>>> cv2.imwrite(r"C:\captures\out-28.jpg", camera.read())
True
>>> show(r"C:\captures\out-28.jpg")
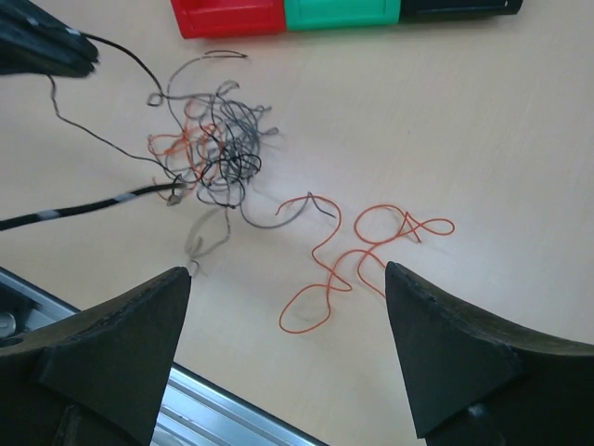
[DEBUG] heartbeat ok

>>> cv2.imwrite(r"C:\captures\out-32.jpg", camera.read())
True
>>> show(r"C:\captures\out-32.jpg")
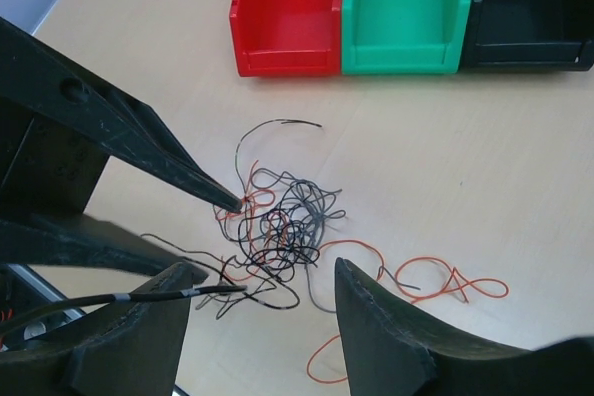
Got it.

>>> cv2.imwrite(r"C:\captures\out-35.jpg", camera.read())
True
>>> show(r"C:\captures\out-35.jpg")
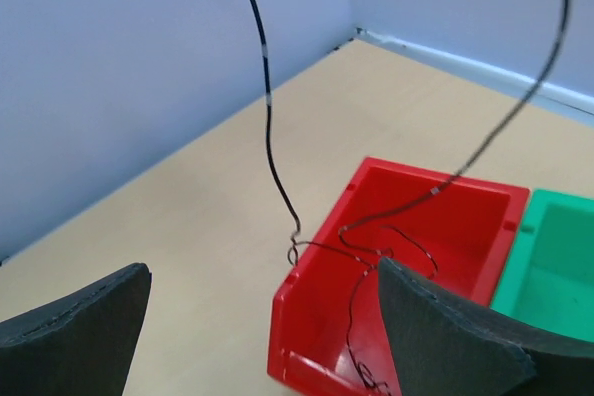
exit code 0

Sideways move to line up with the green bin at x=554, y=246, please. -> 0.198 meters to the right.
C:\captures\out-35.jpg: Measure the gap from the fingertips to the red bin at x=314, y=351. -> Approx. 0.184 meters.
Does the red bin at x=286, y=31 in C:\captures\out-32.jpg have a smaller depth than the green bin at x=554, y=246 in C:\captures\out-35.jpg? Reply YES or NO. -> NO.
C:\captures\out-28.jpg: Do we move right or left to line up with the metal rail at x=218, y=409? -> Left.
